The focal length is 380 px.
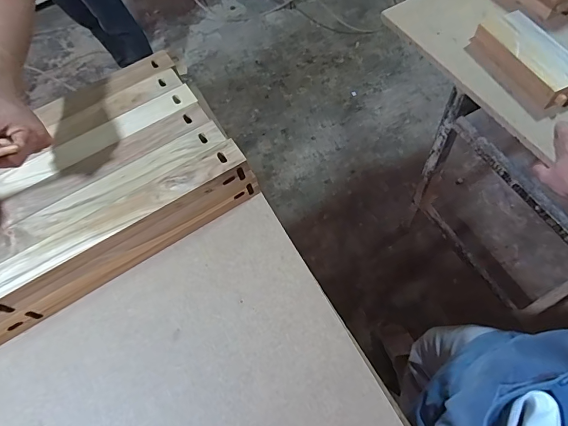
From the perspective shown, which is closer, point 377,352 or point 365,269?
point 377,352

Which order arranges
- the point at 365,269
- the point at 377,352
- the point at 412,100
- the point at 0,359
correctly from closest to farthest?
the point at 0,359 → the point at 377,352 → the point at 365,269 → the point at 412,100

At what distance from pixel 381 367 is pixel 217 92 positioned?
1.496 metres

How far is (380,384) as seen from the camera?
45.7 cm

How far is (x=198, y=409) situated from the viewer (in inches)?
18.19

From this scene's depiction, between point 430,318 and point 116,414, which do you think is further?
point 430,318

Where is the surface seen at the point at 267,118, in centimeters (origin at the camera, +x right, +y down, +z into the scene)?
(-7.7, -46.1, 186.4)

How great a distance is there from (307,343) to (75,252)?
0.303 meters

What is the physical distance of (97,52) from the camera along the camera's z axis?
2213mm

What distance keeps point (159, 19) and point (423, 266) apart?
2074 millimetres

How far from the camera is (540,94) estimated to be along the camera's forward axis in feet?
2.298

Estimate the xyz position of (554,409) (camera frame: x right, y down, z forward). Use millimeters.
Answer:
(147, 107, 199)

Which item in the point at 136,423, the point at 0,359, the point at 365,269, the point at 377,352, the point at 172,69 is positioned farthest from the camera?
the point at 365,269

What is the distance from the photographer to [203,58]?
2.131m

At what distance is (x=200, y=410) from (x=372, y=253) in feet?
3.642

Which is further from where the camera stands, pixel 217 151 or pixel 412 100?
pixel 412 100

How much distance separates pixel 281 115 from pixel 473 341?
1447mm

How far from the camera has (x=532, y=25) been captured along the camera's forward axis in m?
0.727

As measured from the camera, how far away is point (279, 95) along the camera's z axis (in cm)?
192.4

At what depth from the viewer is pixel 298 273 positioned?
20.68 inches

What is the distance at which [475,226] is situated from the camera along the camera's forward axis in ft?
4.860

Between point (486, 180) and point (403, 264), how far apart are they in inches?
21.09

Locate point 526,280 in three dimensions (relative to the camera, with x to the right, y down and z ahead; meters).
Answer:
(0.903, 0.251, 1.371)
